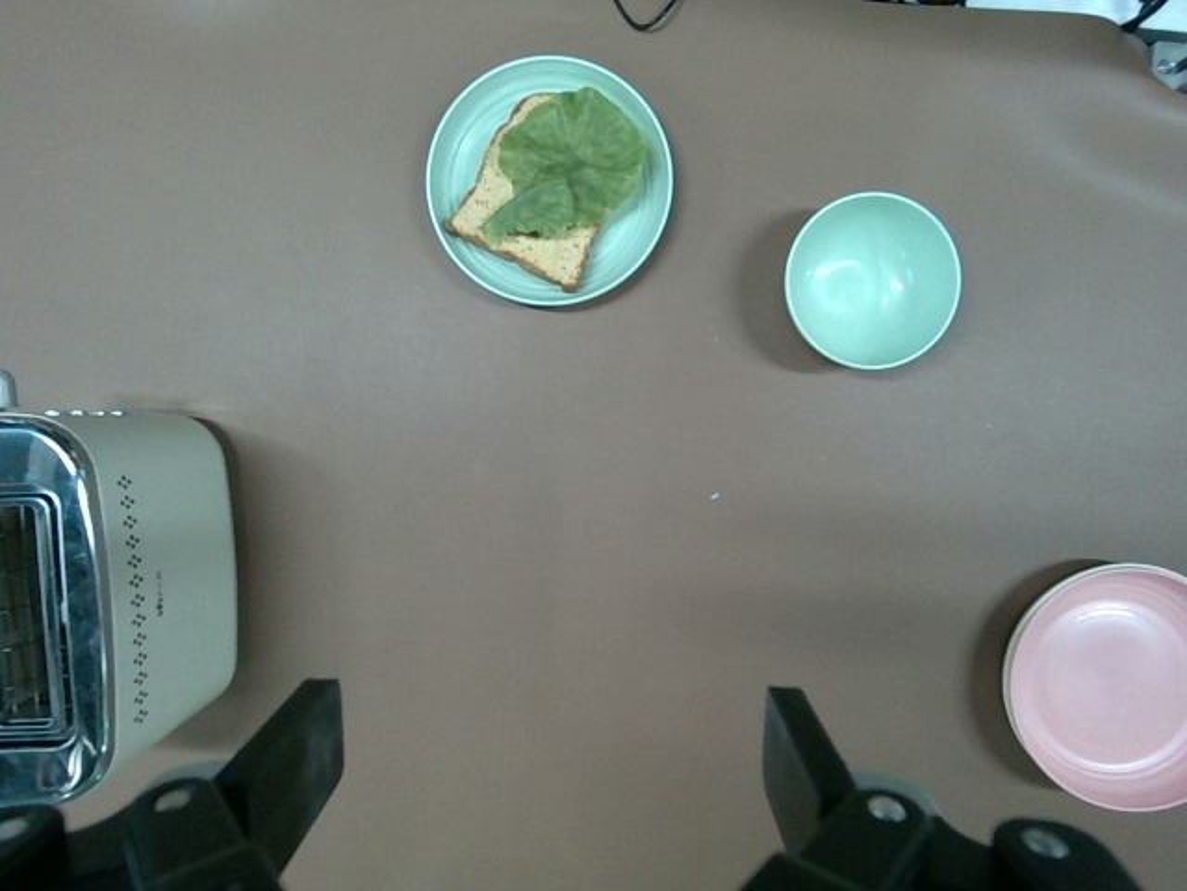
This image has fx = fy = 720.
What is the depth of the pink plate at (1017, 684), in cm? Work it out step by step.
Actual size ~ 19.5 cm
Edges: (1095, 567), (1095, 804)
Apparent size = 804 - 567 = 237 px
Distance from the camera = focal length * actual size / apparent size = 720 * 19.5 / 237 = 59.2 cm
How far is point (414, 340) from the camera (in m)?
0.61
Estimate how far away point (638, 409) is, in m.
0.61
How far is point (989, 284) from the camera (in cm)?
59.7
